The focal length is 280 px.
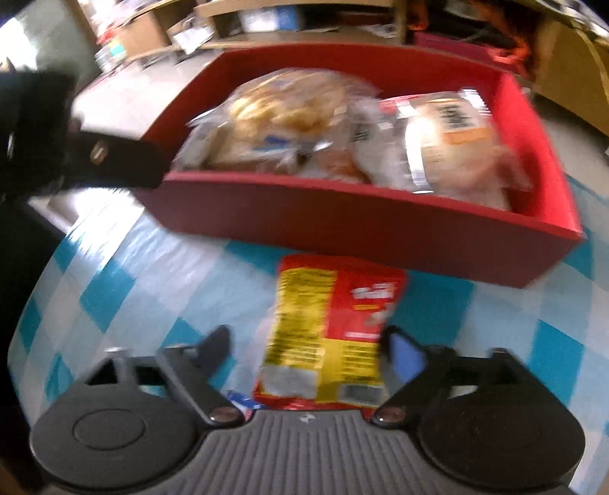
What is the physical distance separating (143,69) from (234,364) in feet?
6.10

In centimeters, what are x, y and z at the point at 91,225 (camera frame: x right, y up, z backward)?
(-22.9, 4.2, -23.8)

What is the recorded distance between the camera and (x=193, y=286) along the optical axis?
7.35 inches

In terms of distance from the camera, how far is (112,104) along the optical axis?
1054 millimetres

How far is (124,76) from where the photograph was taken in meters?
1.25

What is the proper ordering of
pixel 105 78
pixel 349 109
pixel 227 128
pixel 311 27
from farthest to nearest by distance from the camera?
pixel 105 78 → pixel 311 27 → pixel 227 128 → pixel 349 109

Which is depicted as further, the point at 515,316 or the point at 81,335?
the point at 81,335

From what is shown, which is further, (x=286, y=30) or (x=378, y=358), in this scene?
(x=286, y=30)

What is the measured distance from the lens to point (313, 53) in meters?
0.21

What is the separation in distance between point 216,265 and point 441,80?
0.827 ft

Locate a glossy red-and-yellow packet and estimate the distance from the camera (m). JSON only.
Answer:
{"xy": [331, 335], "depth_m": 0.140}

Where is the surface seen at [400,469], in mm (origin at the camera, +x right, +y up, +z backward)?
(17, -37, -40)

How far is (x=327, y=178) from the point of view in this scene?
0.566 ft

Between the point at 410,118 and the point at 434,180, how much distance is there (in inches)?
1.56

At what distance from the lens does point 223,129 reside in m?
0.19

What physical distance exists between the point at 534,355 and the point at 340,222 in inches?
6.00

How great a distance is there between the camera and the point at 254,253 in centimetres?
19.0

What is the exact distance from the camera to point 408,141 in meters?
0.14
